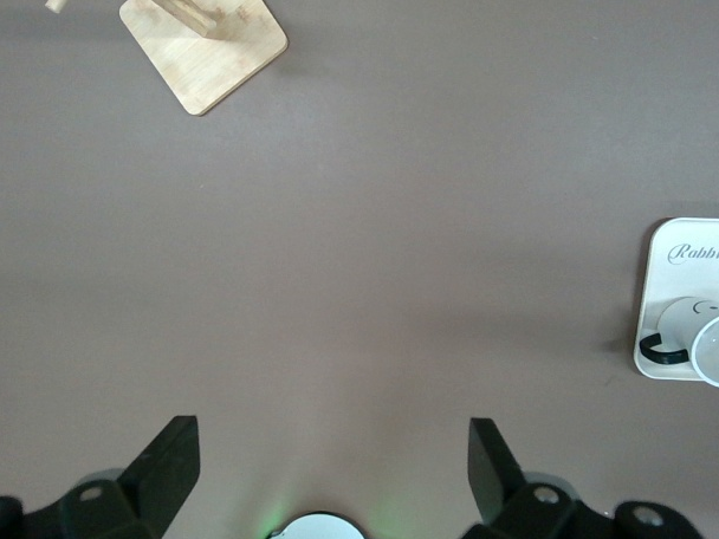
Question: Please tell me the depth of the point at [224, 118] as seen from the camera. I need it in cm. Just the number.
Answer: 60.3

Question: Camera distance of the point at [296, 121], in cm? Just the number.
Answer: 59.7

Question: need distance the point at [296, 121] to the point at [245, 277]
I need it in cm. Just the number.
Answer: 22.3

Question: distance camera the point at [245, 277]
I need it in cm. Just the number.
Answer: 64.3

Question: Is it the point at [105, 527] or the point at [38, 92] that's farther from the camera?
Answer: point at [38, 92]

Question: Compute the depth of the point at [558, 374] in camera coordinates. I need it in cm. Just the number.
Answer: 63.9

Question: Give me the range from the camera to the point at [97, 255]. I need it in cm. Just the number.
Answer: 65.2

